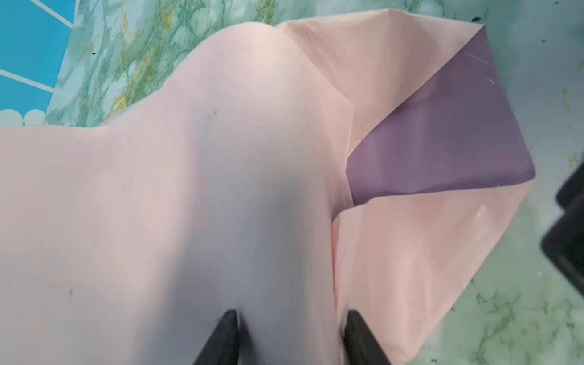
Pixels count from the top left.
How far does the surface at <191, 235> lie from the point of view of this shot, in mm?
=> 114
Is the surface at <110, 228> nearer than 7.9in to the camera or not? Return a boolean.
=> True
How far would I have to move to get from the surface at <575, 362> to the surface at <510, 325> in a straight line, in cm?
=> 2.1
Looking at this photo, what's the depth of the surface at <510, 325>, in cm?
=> 13.0
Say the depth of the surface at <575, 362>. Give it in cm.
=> 12.1
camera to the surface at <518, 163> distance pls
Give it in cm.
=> 13.3
